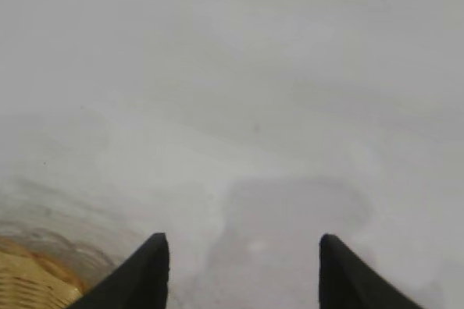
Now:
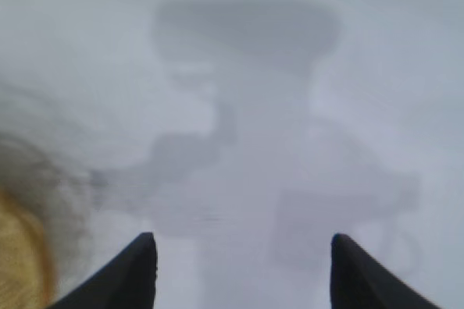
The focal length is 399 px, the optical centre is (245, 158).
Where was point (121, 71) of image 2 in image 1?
[181, 192]
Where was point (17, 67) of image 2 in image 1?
[103, 194]
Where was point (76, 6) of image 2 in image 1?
[151, 147]
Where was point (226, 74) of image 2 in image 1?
[264, 189]
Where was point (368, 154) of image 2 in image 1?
[398, 254]
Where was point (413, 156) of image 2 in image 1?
[441, 254]
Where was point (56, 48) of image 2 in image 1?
[134, 178]
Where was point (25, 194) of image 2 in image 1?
hidden
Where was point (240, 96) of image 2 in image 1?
[277, 206]
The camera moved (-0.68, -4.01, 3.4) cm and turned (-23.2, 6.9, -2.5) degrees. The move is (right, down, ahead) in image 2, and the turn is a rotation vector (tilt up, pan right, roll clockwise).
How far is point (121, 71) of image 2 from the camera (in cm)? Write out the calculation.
Match in image 1: (181, 192)
Lens distortion: small
Corrected for the turn = (181, 192) rotated by (23.2, -6.9, 2.5) degrees = (127, 20)
Disparity in y = 20 - 71 = -51 px
Pixels from centre = 20 - 158 = -138 px
Depth = (focal length × move down - pixels from centre × move ahead) / disparity = (399 × (-4.01) - (-138) × 3.4) / (-51) = (-1599.99 - (-469.2)) / (-51) = -1130.79 / (-51) = 22.2 cm
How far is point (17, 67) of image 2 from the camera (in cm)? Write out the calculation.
Match in image 1: (103, 194)
Lens distortion: small
Corrected for the turn = (103, 194) rotated by (23.2, -6.9, 2.5) degrees = (39, 17)
Disparity in y = 17 - 67 = -50 px
Pixels from centre = 17 - 158 = -141 px
Depth = (focal length × move down - pixels from centre × move ahead) / disparity = (399 × (-4.01) - (-141) × 3.4) / (-50) = (-1599.99 - (-479.4)) / (-50) = -1120.59 / (-50) = 22.4 cm
